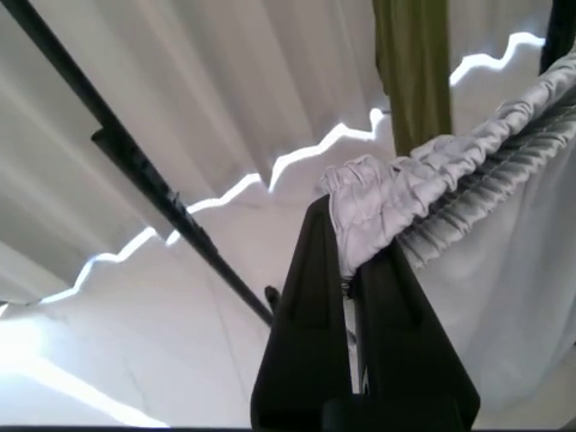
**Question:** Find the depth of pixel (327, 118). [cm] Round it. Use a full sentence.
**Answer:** The depth of pixel (327, 118) is 142 centimeters.

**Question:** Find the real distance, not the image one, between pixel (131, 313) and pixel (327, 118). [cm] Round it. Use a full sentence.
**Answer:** As the crow flies, pixel (131, 313) to pixel (327, 118) is 94 centimeters.

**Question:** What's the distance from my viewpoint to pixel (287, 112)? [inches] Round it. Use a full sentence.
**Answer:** Seen from the camera, pixel (287, 112) lies at a depth of 53 inches.

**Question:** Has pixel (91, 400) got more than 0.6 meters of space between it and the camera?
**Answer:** yes

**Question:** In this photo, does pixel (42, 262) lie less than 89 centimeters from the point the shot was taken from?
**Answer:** no

